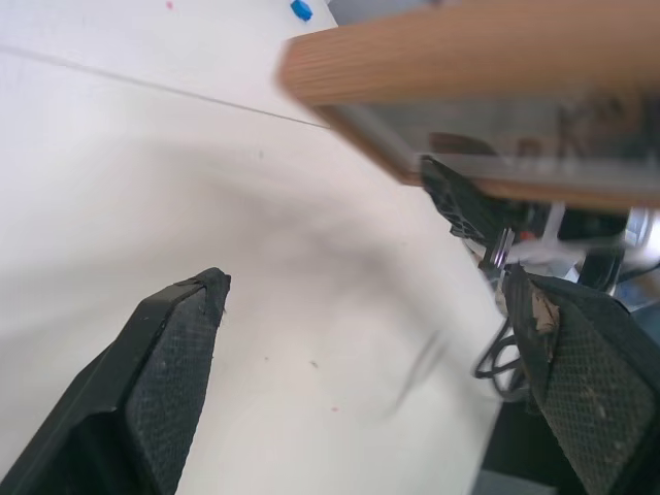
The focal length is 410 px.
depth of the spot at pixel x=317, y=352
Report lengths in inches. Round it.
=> I'd say 11 in.
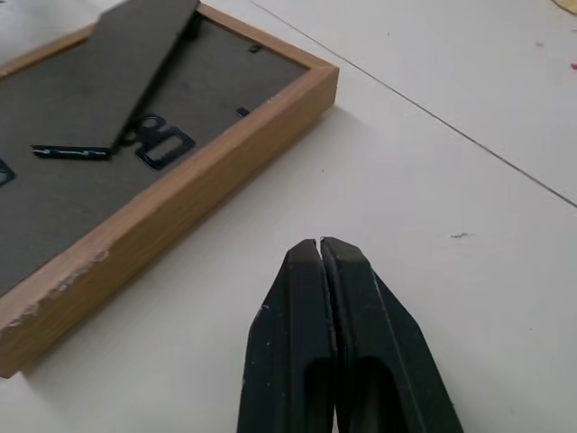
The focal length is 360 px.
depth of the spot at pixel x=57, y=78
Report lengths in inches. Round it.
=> I'd say 7 in.
